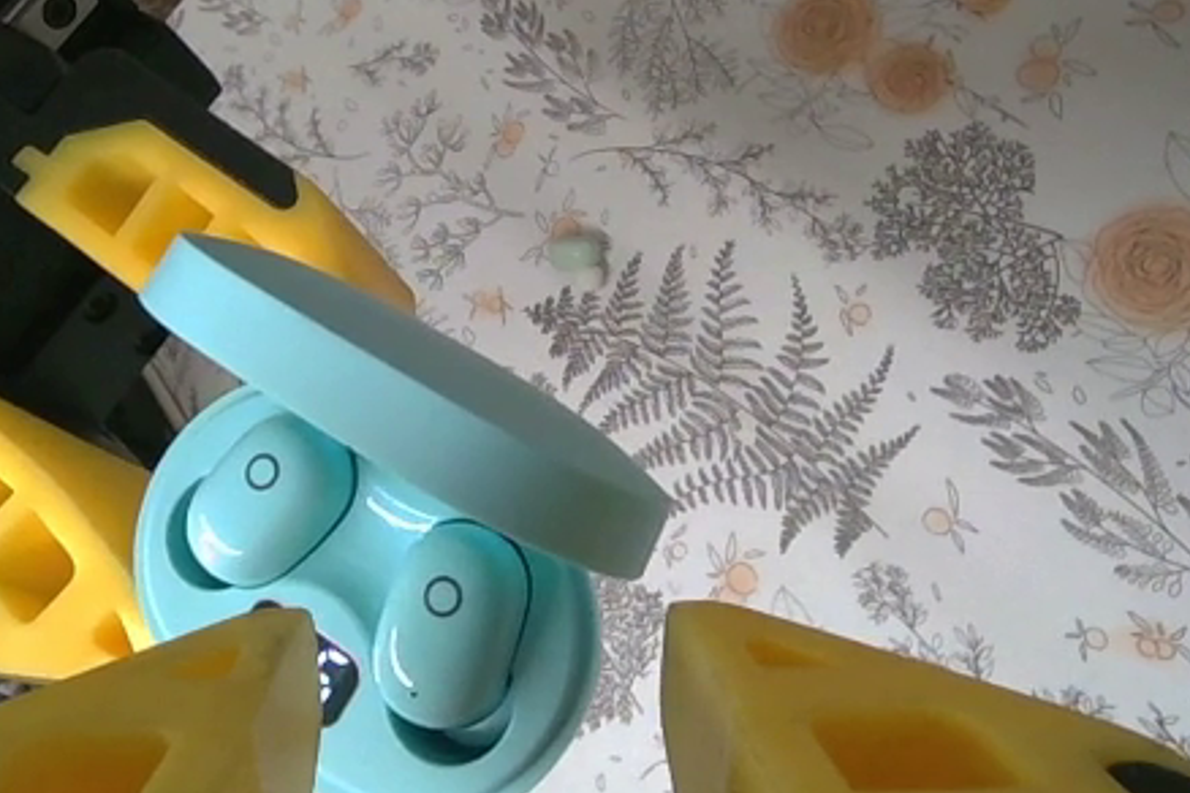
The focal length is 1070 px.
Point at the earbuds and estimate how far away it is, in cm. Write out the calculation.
Position in the image: (256, 503)
Edges: (223, 458), (313, 548)
Span in pixels = √((313 − 223)² + (548 − 458)²) = 127 px
Physical span ≈ 1.5 cm
Distance = focal length × physical span ÷ span in pixels = 1070 × 1.5 ÷ 127 = 12.6 cm
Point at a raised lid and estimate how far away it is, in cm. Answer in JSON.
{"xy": [419, 416], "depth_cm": 9.0}
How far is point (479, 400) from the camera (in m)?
0.096
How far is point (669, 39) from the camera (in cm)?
44.8
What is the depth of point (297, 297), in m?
0.099
